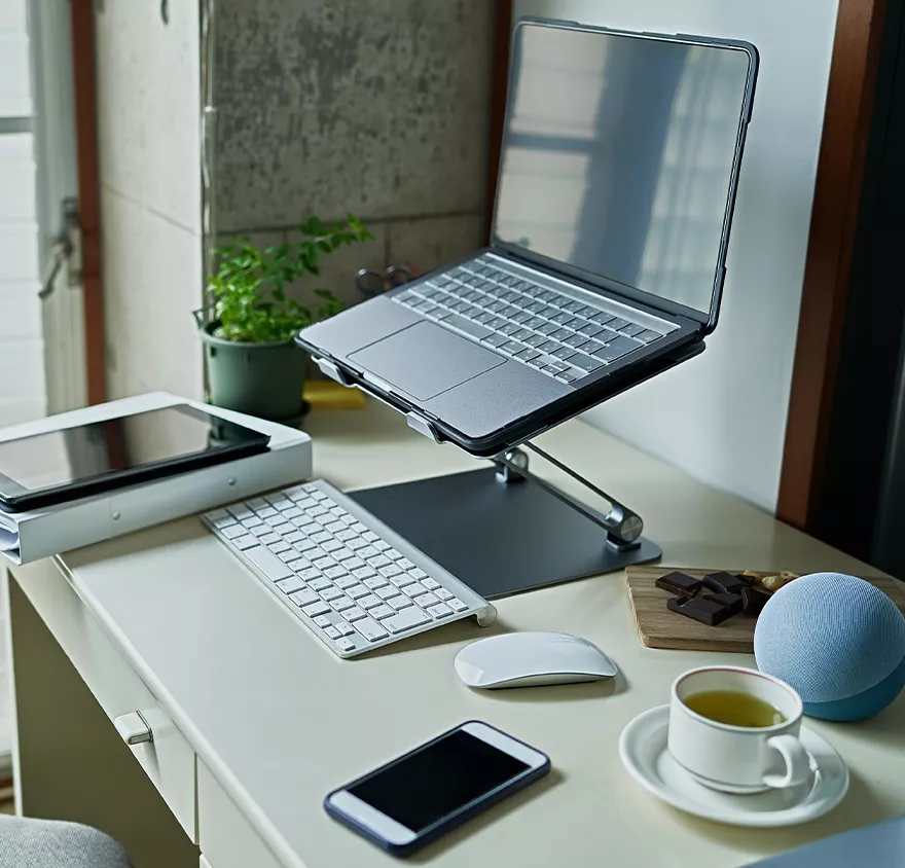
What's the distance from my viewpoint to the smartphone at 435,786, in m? around 1.195 m
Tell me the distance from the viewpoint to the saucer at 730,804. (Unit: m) around 1.183 m
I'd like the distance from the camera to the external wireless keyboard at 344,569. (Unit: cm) around 142.8 cm
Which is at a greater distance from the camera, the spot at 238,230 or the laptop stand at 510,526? the spot at 238,230
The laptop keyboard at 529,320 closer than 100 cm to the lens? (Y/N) N
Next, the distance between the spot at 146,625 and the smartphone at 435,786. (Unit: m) around 0.277 m
